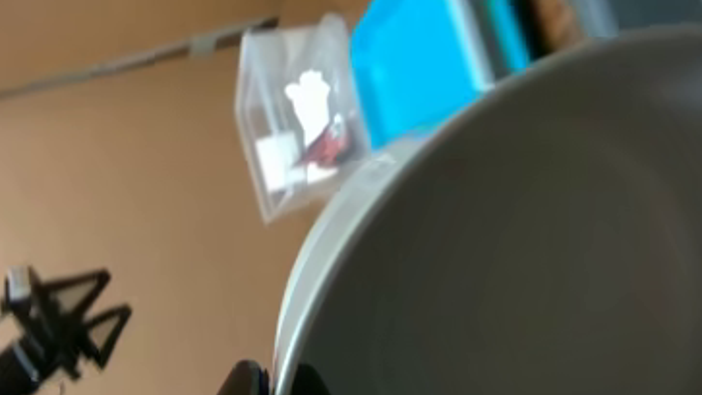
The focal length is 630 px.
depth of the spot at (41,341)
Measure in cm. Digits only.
62.1
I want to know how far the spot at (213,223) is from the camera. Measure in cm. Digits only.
112.4
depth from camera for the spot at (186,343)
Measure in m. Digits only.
1.080
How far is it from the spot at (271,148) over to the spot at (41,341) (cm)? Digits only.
43.4
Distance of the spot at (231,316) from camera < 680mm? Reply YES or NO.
NO
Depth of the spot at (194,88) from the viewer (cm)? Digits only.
114.2
